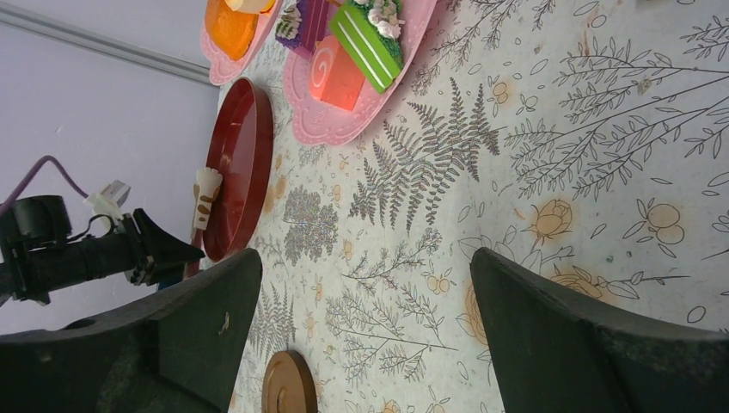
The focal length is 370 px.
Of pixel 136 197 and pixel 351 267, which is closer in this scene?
pixel 351 267

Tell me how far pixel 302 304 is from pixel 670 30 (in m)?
0.346

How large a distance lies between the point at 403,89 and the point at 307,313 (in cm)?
23.1

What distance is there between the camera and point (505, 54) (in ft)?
0.712

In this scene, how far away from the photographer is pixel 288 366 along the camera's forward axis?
14.60 inches

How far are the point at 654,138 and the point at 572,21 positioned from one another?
75 millimetres

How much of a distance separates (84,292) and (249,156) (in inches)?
17.65

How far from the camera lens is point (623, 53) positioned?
164 millimetres

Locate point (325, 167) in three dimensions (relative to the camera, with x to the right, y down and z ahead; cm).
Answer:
(-4.4, -4.4, 38.1)

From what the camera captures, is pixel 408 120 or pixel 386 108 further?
pixel 386 108

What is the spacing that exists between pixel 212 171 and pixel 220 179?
0.021 m

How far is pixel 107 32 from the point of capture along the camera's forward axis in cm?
74.0

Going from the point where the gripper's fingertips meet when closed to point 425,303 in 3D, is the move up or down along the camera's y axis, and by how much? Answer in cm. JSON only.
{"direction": "down", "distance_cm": 4.2}

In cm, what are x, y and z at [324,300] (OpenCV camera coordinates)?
(-4.1, 8.4, 34.8)

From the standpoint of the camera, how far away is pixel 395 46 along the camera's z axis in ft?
0.914

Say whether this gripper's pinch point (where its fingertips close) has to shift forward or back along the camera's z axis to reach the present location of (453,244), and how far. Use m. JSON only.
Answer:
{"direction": "forward", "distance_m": 0.081}

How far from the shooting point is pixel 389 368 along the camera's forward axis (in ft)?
0.863

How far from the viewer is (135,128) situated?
30.93 inches

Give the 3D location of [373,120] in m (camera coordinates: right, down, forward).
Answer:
(0.005, -0.078, 0.319)

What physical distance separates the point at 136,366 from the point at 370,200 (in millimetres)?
246

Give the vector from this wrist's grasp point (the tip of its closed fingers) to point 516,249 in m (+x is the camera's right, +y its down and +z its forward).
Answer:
(0.079, 0.002, 0.046)

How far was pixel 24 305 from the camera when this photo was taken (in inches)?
25.84

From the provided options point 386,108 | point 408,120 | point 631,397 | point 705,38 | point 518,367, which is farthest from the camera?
point 386,108

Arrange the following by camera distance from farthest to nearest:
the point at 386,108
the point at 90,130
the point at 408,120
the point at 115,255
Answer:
the point at 90,130 → the point at 115,255 → the point at 386,108 → the point at 408,120

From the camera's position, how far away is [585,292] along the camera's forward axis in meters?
0.165

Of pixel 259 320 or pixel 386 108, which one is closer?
pixel 386 108

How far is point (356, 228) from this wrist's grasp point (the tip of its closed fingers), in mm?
170
